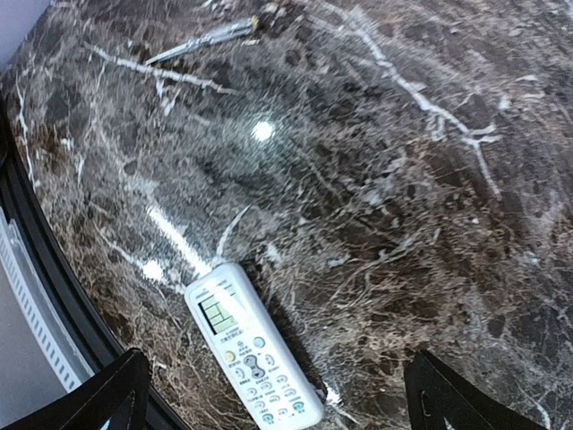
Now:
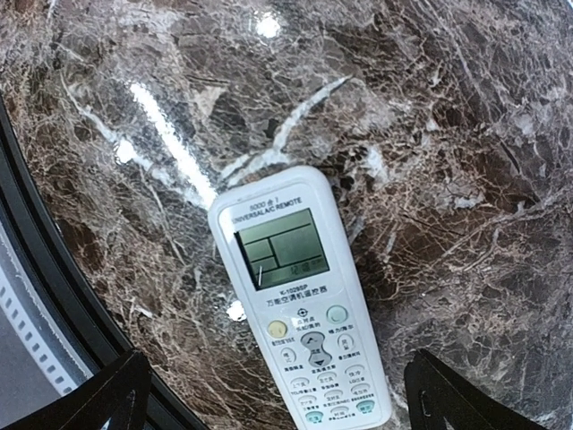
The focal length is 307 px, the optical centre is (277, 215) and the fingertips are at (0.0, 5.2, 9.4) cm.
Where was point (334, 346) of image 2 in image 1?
[264, 363]
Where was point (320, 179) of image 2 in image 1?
[236, 267]
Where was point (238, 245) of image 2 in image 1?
[201, 310]
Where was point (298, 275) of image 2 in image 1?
[234, 322]
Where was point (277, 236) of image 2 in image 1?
[219, 302]
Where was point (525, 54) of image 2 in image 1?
[363, 148]
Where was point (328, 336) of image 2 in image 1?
[258, 357]
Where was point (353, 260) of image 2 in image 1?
[267, 310]
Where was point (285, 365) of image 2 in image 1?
[239, 380]
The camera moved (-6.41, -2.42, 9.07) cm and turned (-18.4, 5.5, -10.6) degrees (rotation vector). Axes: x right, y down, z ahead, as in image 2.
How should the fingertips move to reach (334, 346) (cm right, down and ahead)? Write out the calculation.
Match in image 1: (264, 363)
Lens distortion: noticeable, but triangulation still works here
Without the rotation = (264, 363) rotated by (18.4, -5.5, 10.6) degrees = (220, 249)
Shift in x = 220 - 334 = -114 px
Pixels from centre = 220 - 277 = -57 px
Depth = (focal length · move right - pixels from centre · move ahead) / shift = (307 · (-6.41) - (-57) · 9.07) / (-114) = (-1967.87 - (-516.99)) / (-114) = -1450.88 / (-114) = 12.7 cm
Right of the camera ≈ 2.5 cm
Down from the camera ≈ 5.8 cm
From the fingertips = (right, down, depth) - fingertips = (2.5, 5.8, 12.7) - (0.0, 5.2, 9.4) = (2.5, 0.6, 3.3) cm
Between the fingers? no
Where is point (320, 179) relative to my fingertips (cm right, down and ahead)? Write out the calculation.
Match in image 1: (236, 267)
Lens distortion: small
Without the rotation = (236, 267) rotated by (18.4, -5.5, 10.6) degrees = (206, 157)
Shift in x = 206 - 320 = -114 px
Pixels from centre = 206 - 277 = -71 px
Depth = (focal length · move right - pixels from centre · move ahead) / shift = (307 · (-6.41) - (-71) · 9.07) / (-114) = (-1967.87 - (-643.97)) / (-114) = -1323.9 / (-114) = 11.6 cm
Right of the camera = (x - centre x) · depth / focal length = (320 - 277) · 11.6 / 307 = 1.6 cm
Down from the camera = (y - centre y) · depth / focal length = (179 - 215) · 11.6 / 307 = -1.4 cm
From the fingertips = (right, down, depth) - fingertips = (1.6, -1.4, 11.6) - (0.0, 5.2, 9.4) = (1.6, -6.6, 2.2) cm
Between the fingers? no
